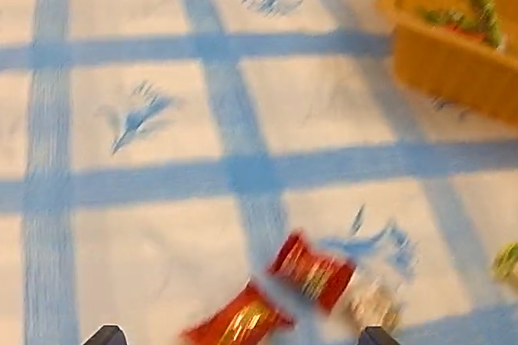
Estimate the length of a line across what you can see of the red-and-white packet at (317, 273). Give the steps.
Physical span ≈ 3.7 cm
Opposite edges: (279, 248), (344, 291)
Apparent span = √((344 - 279)² + (291 - 248)²) = 78 px
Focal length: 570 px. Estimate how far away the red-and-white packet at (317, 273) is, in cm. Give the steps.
Distance = focal length × physical span / apparent span = 570 × 3.7 / 78 = 27.0 cm
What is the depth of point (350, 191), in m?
0.324
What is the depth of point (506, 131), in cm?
37.9
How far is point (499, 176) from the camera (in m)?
0.350
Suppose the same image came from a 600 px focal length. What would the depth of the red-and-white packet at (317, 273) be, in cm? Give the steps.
Distance = focal length × physical span / apparent span = 600 × 3.7 / 78 = 28.5 cm
